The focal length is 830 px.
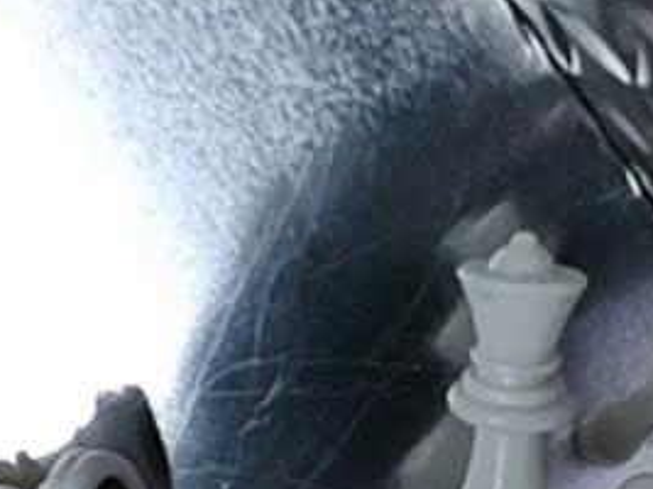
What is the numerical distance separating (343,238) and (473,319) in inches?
0.65

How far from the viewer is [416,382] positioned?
90 mm

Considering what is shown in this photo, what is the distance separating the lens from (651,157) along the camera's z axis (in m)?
0.069

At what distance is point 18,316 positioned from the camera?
8.9 cm

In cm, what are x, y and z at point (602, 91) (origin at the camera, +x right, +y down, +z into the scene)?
(2.4, -1.4, 6.9)

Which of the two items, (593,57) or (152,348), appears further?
(152,348)

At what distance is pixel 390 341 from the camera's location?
0.089m

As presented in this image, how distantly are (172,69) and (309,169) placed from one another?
0.017 meters

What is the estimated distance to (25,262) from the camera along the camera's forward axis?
0.287ft

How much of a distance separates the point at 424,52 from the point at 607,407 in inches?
1.78

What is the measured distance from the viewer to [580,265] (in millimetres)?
86

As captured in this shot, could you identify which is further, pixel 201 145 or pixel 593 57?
pixel 201 145

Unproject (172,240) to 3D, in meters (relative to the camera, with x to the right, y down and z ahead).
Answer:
(-0.016, 0.000, 0.087)

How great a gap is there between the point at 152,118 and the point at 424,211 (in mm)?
30

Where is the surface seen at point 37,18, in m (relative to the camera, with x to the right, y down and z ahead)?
(-0.030, -0.023, 0.081)

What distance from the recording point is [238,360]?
9.0 cm

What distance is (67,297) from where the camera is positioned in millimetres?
89

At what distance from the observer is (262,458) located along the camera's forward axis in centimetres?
9.3

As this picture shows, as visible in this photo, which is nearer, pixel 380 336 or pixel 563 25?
pixel 563 25

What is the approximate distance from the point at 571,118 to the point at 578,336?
0.080 feet
